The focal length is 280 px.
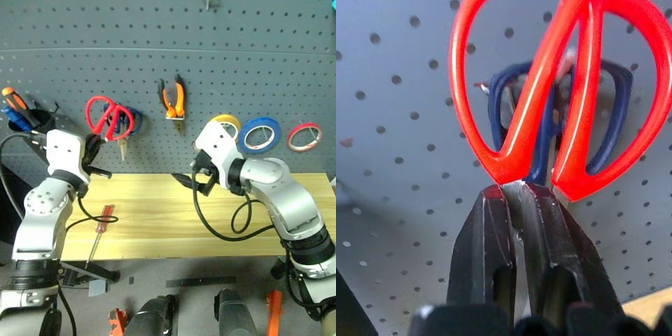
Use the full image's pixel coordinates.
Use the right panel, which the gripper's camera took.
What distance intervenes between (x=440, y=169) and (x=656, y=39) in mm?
148

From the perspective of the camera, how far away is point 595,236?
0.840 ft

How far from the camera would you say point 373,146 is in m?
0.182

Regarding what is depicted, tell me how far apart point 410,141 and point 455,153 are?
3.1 centimetres

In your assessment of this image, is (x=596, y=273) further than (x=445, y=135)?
No

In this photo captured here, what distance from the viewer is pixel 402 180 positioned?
198 millimetres

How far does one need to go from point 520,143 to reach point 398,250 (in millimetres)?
182

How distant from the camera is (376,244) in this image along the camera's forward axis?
0.223 metres

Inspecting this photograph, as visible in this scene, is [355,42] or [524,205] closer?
[524,205]

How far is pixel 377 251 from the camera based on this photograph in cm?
22.7

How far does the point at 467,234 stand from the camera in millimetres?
76

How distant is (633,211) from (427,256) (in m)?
0.184

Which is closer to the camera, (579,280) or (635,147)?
(579,280)

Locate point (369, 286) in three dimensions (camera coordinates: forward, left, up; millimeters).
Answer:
(246, 124, -109)

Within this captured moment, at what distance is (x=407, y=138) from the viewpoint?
183 millimetres

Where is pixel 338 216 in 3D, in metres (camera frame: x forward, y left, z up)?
(0.204, 0.127, -0.037)

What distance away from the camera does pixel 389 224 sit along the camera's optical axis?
0.706 ft
